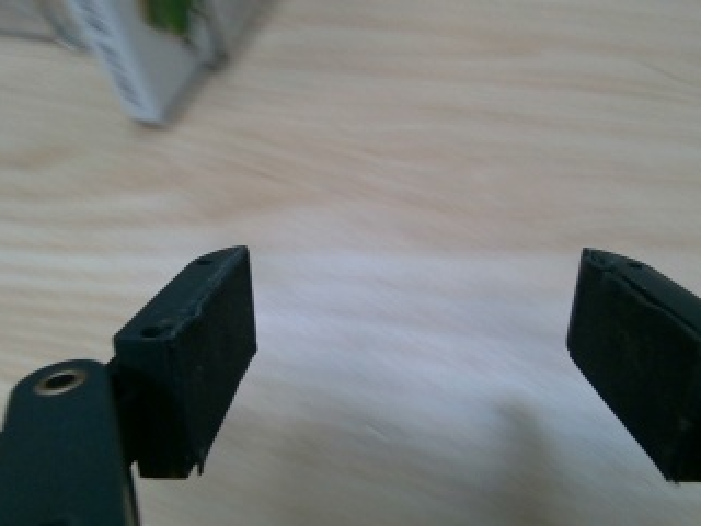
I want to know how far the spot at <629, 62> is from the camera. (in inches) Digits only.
7.4
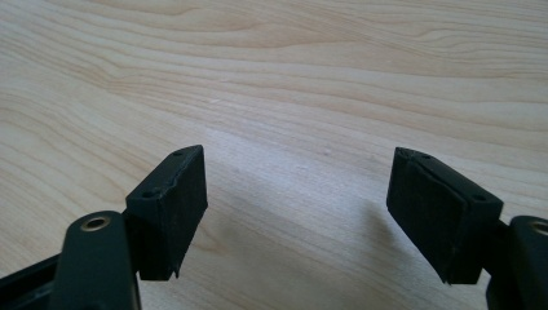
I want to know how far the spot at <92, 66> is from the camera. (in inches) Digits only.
6.7
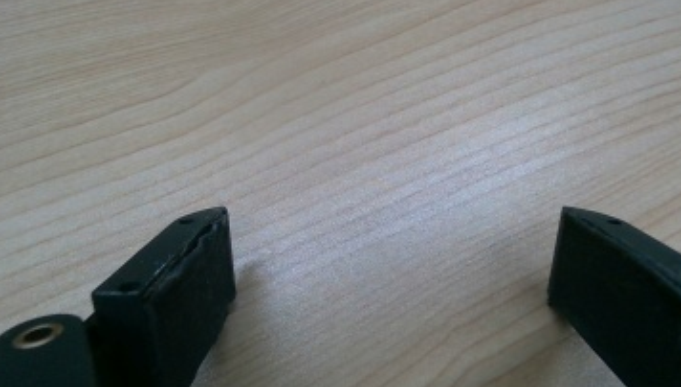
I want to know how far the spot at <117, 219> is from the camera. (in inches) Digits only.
4.6
